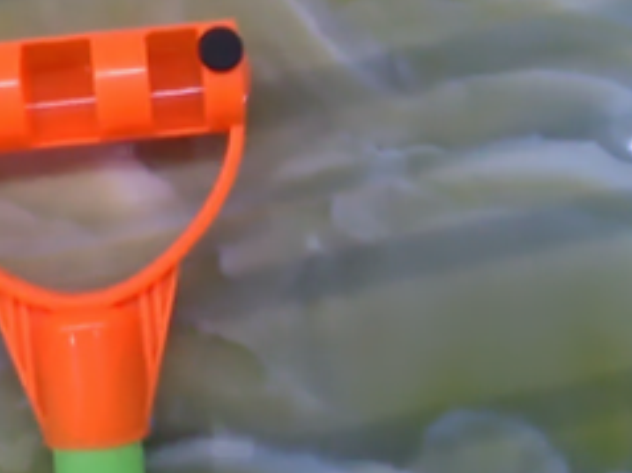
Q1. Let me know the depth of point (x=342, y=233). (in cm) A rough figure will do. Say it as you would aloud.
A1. twenty-seven centimetres

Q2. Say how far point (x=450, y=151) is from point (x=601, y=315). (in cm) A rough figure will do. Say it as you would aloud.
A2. five centimetres

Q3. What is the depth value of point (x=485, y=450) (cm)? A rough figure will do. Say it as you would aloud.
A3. twenty-eight centimetres

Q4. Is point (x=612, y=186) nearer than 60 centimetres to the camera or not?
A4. yes

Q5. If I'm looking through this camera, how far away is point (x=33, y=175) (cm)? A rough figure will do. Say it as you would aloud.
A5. twenty-six centimetres

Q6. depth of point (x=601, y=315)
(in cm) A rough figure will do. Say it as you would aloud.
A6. twenty-eight centimetres

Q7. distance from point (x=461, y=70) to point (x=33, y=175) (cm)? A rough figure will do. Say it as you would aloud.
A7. ten centimetres

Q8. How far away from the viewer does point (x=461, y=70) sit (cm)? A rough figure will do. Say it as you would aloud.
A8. twenty-seven centimetres

